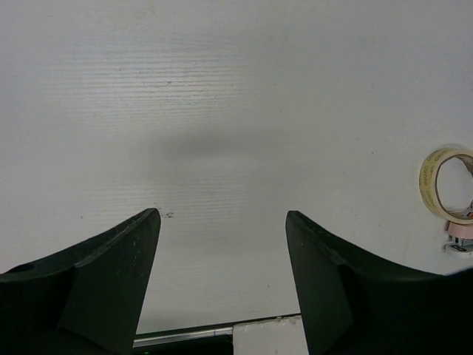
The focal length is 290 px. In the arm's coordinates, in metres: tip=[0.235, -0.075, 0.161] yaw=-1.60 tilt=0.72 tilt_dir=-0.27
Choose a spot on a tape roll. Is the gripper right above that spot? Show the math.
Tape roll: pixel (434, 162)
Where the gripper would land: (198, 172)
Offset right in the picture ≈ 0.268 m
Offset up in the picture ≈ 0.008 m
Picture right, in the arm's axes = (cos(yaw), sin(yaw)) = (cos(-1.60), sin(-1.60)) = (-0.029, -1.000)
Picture up, in the arm's axes = (-sin(yaw), cos(yaw)) = (1.000, -0.029)
Move = offset right × picture right + offset up × picture up = 0.268 × (-0.029, -1.000) + 0.008 × (1.000, -0.029) = (0.000, -0.268) m
Target = tip + move = (0.235, -0.075) + (0.000, -0.268) = (0.235, -0.343) m
Distance to move = √(0.000² + (-0.268)²) = 0.268 m
Lined up (within 0.02 m)? 0.268 ≥ 0.02, so no
